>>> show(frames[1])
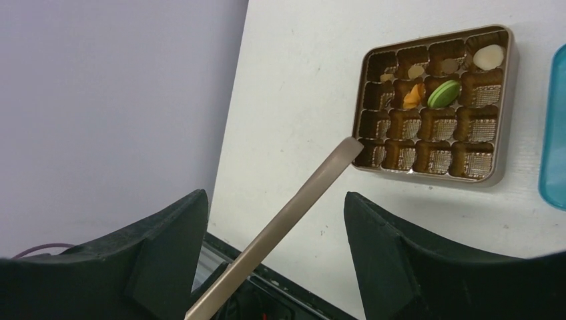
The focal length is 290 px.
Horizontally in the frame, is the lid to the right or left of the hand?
right

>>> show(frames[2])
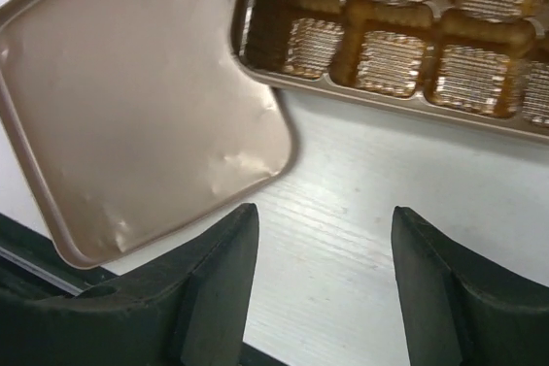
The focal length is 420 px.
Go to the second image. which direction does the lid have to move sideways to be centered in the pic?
right

